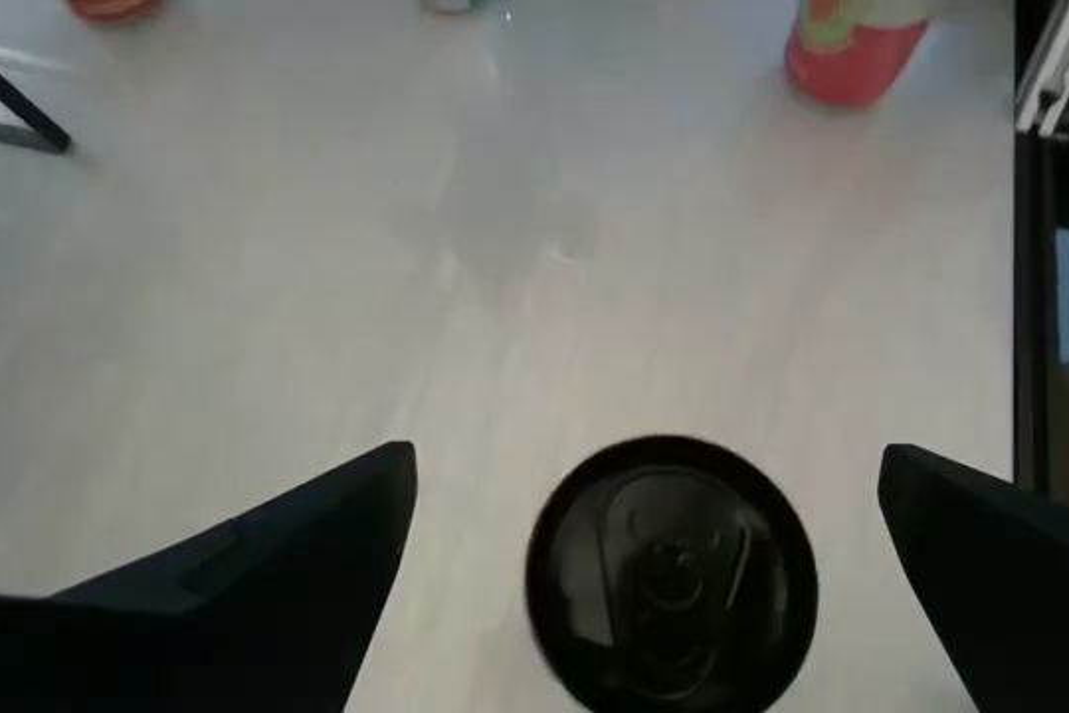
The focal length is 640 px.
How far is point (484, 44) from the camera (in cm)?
38.4
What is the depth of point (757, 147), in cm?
35.0
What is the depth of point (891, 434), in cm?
28.9
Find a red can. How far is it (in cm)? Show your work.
Position in the image: (854, 38)
Edges: (786, 53), (911, 53)
Size in the image = 911 - 786 = 125 px
True size ~ 6.2 cm
Depth = focal length * true size / size in the image = 640 * 6.2 / 125 = 31.7 cm
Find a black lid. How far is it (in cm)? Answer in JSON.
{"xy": [670, 555], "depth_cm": 12.0}
